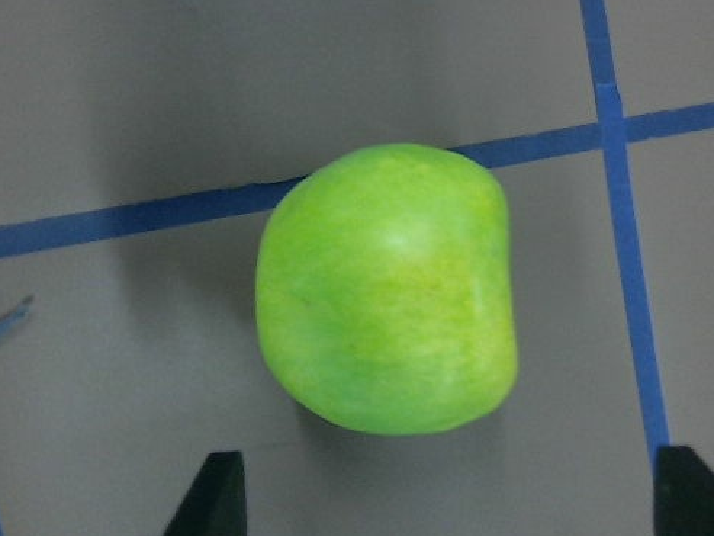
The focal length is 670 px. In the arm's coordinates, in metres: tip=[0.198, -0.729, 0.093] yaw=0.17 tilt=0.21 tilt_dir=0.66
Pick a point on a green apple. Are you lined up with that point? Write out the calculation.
Green apple: pixel (386, 327)
Going straight down, the gripper lands at: (430, 441)
Gap right in the image ≈ -0.013 m
Gap up in the image ≈ 0.033 m
Image right, in the arm's axes = (cos(yaw), sin(yaw)) = (cos(0.17), sin(0.17)) = (0.986, 0.169)
Image up, in the arm's axes = (-sin(yaw), cos(yaw)) = (-0.169, 0.986)
Move = gap right · image right + gap up · image up = -0.013 · (0.986, 0.169) + 0.033 · (-0.169, 0.986) = (-0.018, 0.030) m
Target = tip + move = (0.198, -0.729) + (-0.018, 0.030) = (0.180, -0.699) m
Distance to move = √((-0.018)² + 0.030²) = 0.035 m
Lined up (within 0.02 m)? 0.035 ≥ 0.02, so no
